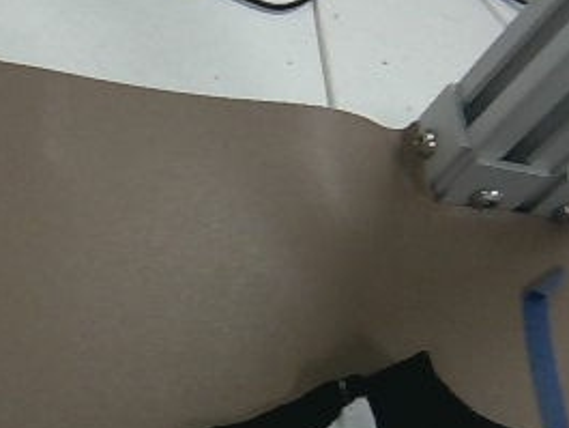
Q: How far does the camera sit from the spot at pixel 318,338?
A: roughly 11.6 inches
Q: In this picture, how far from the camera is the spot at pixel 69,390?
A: roughly 9.9 inches
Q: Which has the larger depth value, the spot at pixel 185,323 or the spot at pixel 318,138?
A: the spot at pixel 318,138
